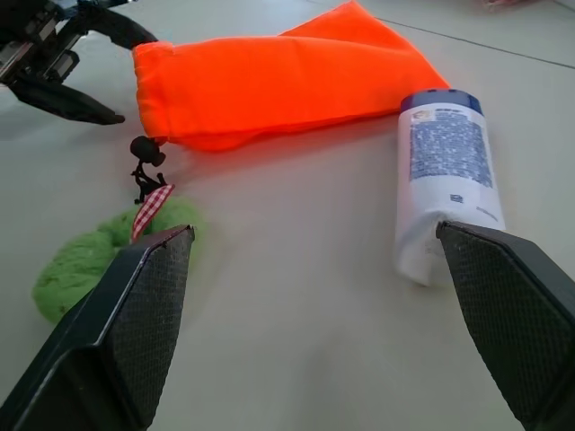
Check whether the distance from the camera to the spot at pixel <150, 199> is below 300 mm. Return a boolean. True
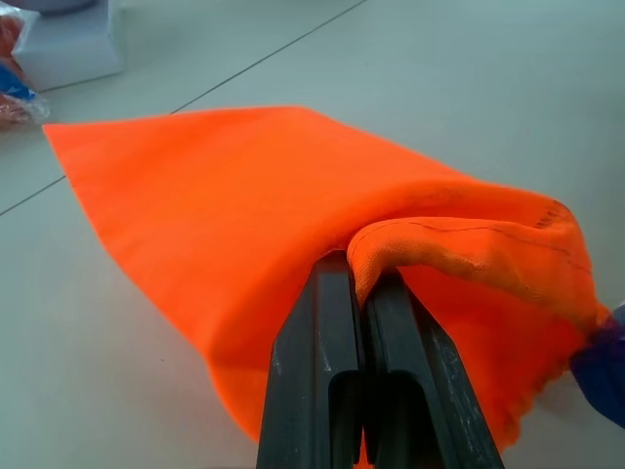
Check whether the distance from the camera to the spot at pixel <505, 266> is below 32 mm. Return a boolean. False
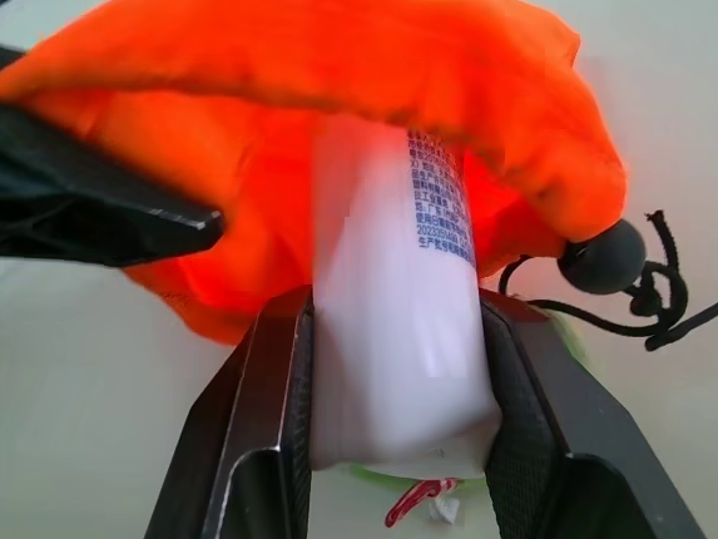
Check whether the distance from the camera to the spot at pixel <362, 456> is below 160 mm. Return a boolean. True
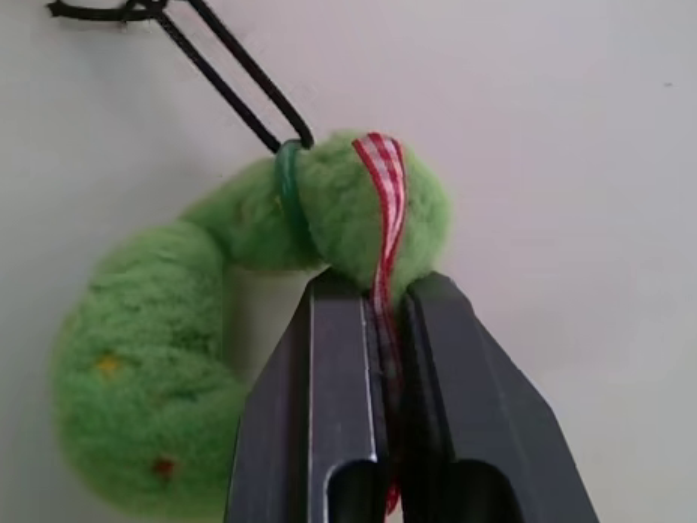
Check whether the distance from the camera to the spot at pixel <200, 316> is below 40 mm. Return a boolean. False
